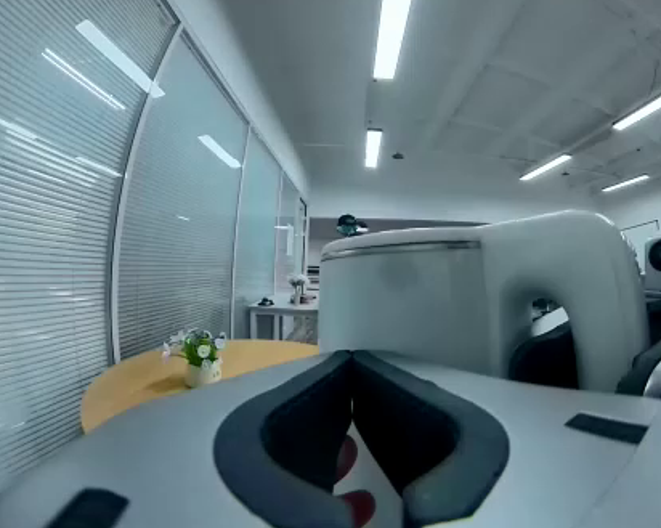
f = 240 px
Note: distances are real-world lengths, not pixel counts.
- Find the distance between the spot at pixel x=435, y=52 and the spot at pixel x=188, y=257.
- Approximately 10.4 feet
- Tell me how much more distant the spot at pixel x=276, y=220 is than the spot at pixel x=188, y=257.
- Approximately 5.0 feet
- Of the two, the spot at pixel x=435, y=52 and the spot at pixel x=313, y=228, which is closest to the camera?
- The spot at pixel x=435, y=52
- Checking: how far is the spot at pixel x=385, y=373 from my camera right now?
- Approximately 0.3 feet
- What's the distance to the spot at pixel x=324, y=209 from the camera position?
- Approximately 15.5 feet
